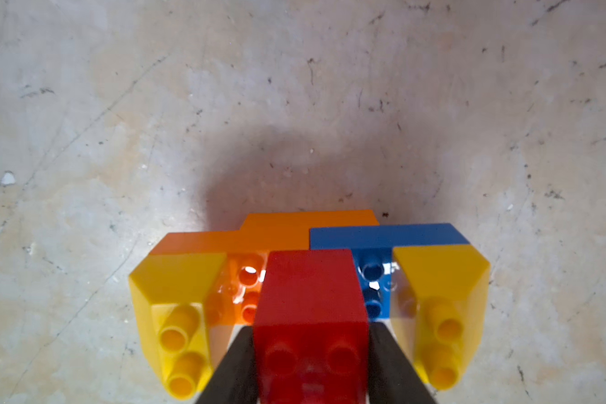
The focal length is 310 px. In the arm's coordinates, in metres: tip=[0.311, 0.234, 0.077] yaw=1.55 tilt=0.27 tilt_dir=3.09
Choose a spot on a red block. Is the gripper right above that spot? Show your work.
Red block: at (312, 315)
Spot straight below the gripper: (312, 349)
Gap right in the image ≈ 0.000 m
Gap up in the image ≈ 0.018 m
Image right, in the arm's axes = (cos(yaw), sin(yaw)) = (cos(1.55), sin(1.55)) = (0.021, 1.000)
Image up, in the arm's axes = (-sin(yaw), cos(yaw)) = (-1.000, 0.021)
Move = gap right * image right + gap up * image up = 0.000 * (0.021, 1.000) + 0.018 * (-1.000, 0.021) = (-0.018, 0.000) m
New position = tip + move = (0.311, 0.234) + (-0.018, 0.000) = (0.293, 0.234) m
Length of the move = sqrt((-0.018)^2 + 0.000^2) = 0.018 m
Lined up (within 0.02 m)? 0.018 < 0.02, so yes
